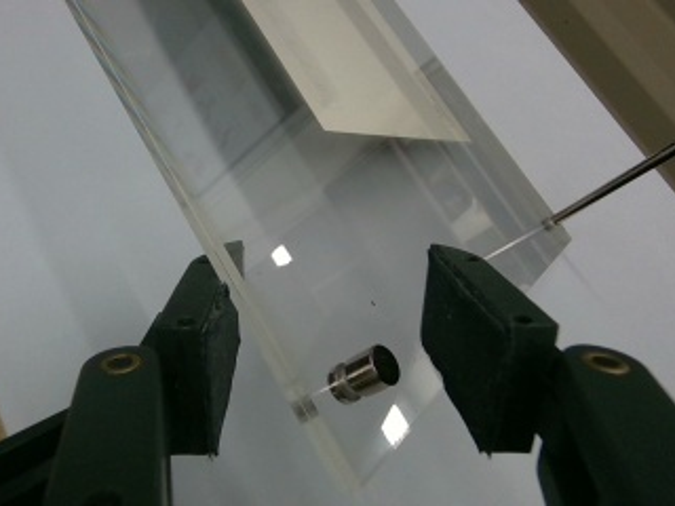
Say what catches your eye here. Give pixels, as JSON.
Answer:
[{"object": "short steel stud", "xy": [363, 374]}]

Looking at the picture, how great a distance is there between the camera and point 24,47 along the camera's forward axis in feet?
0.486

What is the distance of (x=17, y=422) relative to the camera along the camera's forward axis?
0.345 feet

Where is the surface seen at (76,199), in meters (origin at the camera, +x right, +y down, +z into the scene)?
(-0.081, -0.017, 0.136)

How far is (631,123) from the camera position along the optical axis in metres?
1.306

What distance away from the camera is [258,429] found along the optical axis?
0.471ft

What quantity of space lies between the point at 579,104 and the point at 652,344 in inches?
8.68

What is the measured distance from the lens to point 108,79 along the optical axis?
16.3 cm

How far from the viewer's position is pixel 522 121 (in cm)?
32.4

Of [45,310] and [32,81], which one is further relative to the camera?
[32,81]

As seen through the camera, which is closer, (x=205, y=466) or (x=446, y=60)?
(x=205, y=466)

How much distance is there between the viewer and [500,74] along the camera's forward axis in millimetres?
344

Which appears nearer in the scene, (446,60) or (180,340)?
(180,340)

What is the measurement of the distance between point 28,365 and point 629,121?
1.525m

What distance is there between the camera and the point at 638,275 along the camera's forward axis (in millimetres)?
305

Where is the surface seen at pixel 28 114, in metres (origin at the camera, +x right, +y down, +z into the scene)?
(-0.100, -0.045, 0.138)

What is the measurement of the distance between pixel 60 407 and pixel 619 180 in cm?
26.6

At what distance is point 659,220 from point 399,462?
0.324 meters
